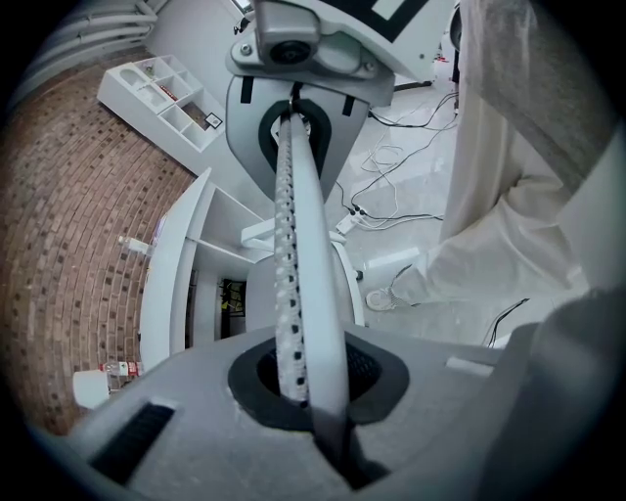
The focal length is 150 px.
If you measured from the camera, how much farther would pixel 233,298 be than pixel 201,244 in centimeters? Answer in JSON.
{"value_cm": 61.5}
Pixel 236,290 vs pixel 326,189, which is nearer the lens? Answer in JSON.
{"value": "pixel 326,189"}
What's the distance from my viewpoint to pixel 422,142 in centimeters? Answer in JSON.
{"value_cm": 95.5}
distance from camera to pixel 217,167 in centimeters? Answer in JSON.
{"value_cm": 114.8}
Estimate how far from the lens pixel 333,223 is. Answer in centimeters. Answer in JSON.
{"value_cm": 105.3}
I need the actual distance from pixel 201,244 to pixel 236,290, not the on-screen one. Answer in centimeters. Answer in JSON.
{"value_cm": 75.8}
